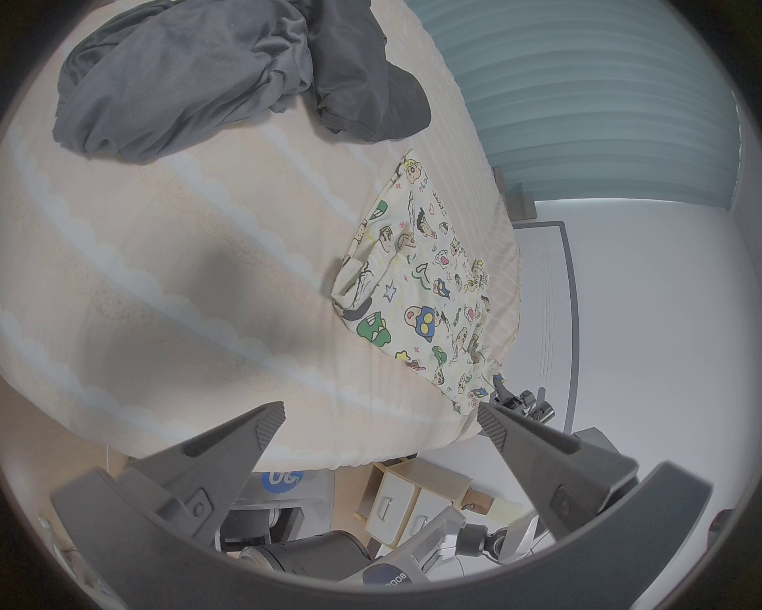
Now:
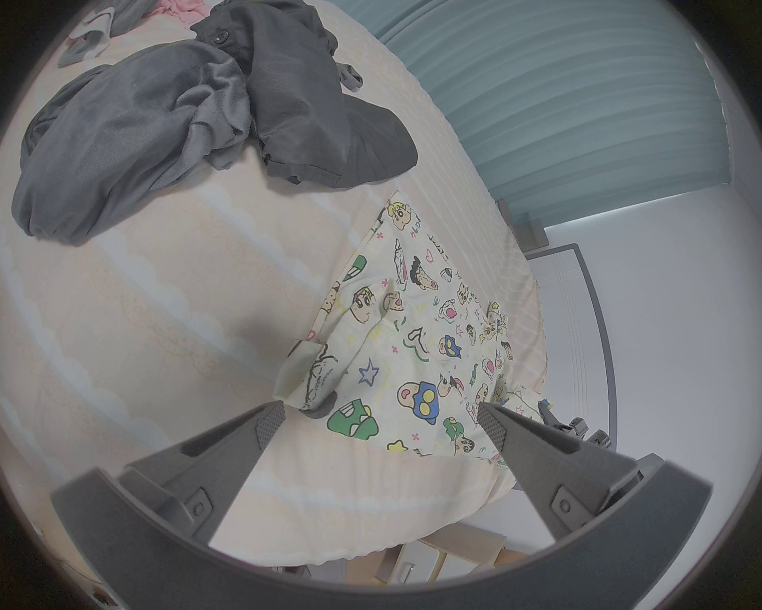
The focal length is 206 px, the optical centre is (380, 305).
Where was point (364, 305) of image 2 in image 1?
[387, 239]
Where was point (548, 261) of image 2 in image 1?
[533, 233]
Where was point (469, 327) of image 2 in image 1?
[457, 276]
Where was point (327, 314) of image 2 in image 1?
[358, 243]
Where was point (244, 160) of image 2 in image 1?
[295, 106]
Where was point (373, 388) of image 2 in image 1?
[390, 304]
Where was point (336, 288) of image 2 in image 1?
[364, 224]
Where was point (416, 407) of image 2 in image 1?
[417, 326]
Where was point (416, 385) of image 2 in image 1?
[418, 309]
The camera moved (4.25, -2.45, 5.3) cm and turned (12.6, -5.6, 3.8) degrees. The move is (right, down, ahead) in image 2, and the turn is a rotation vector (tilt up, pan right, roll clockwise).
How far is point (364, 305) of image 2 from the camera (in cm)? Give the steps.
Same point in image 1: (387, 239)
Lens distortion: small
Without the rotation = (387, 239) rotated by (-12.6, 5.6, -3.8) degrees = (404, 285)
Parallax in x = 404 - 364 = 40 px
Pixels from centre = 404 - 380 = 24 px
Depth = (focal length · move right - pixels from centre · move ahead) / parallax = (206 · 4.25 - 24 · 5.3) / 40 = (875.5 - 127.2) / 40 = 748.3 / 40 = 18.7 cm
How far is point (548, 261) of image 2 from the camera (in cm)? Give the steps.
Same point in image 1: (533, 233)
Lens distortion: too large to triangulate
Depth ≈ 122.7 cm
